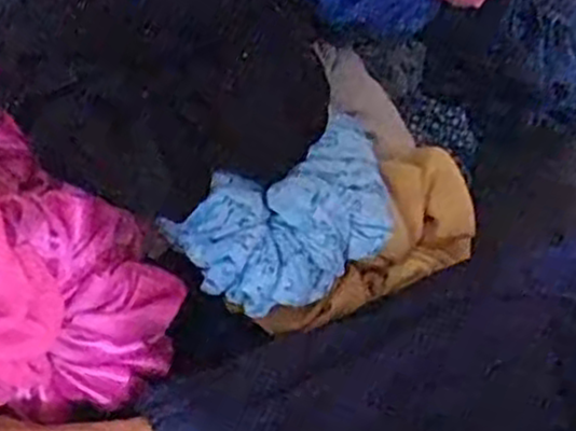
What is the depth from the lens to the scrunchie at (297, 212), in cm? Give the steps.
Opposite edges: (170, 246), (372, 141)
Real size parallel to the image plane ≈ 9.6 cm
Apparent size = sqrt((372 - 170)^2 + (246 - 141)^2) = 228 px
Focal length ≈ 820 px
Depth = focal length * real size / apparent size = 820 * 9.6 / 228 = 34.5 cm
